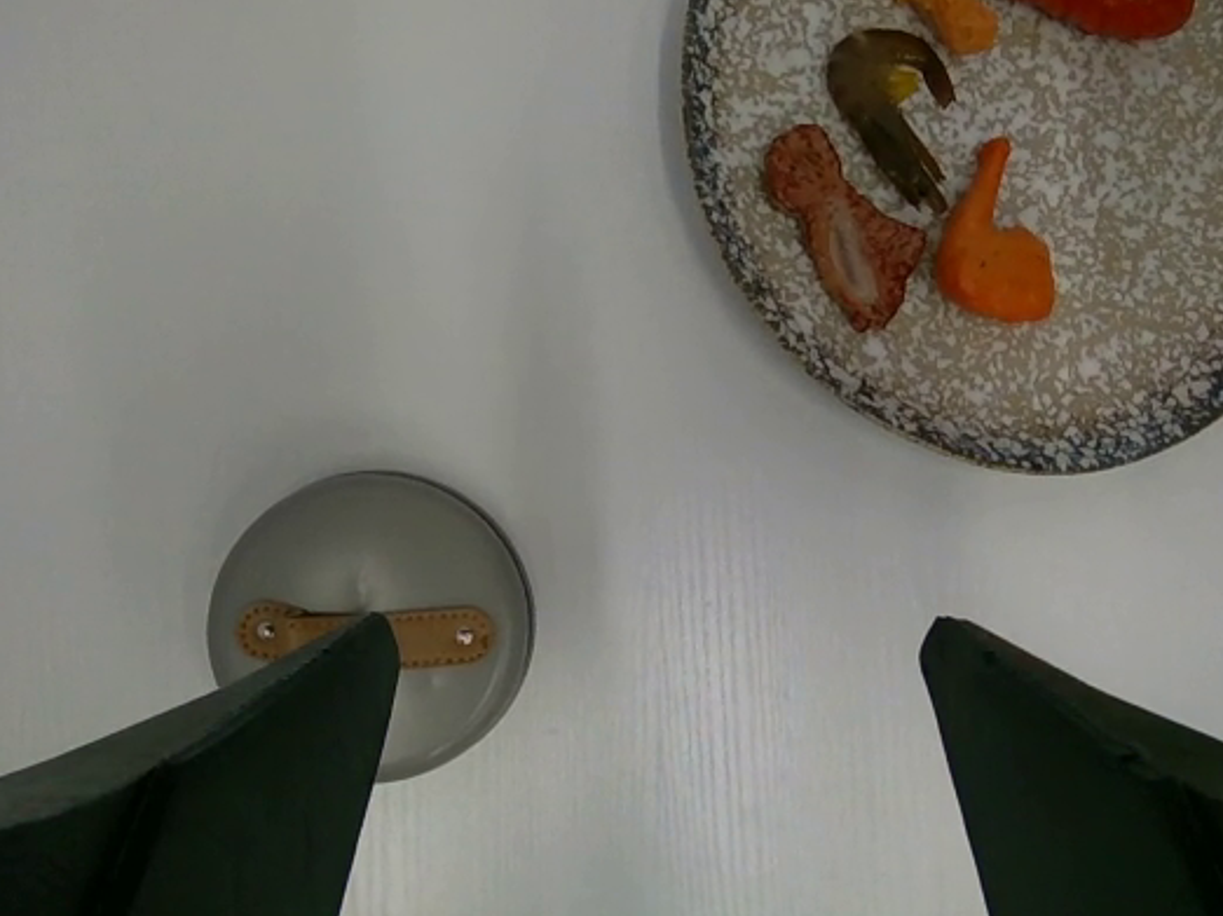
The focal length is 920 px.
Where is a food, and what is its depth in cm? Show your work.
Position in the image: (865, 254)
Edge pixels: (766, 152), (903, 296)
Size in the image = √((903 - 766)² + (296 - 152)²) = 199 px
Actual size ≈ 7.3 cm
Distance from the camera = focal length · actual size / size in the image = 920 · 7.3 / 199 = 33.7 cm
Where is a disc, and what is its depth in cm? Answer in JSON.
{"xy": [371, 539], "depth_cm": 30.4}
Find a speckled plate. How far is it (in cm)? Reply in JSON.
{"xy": [1177, 167], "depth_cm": 36.9}
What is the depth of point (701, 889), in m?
0.344
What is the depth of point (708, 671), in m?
0.344
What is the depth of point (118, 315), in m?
0.312
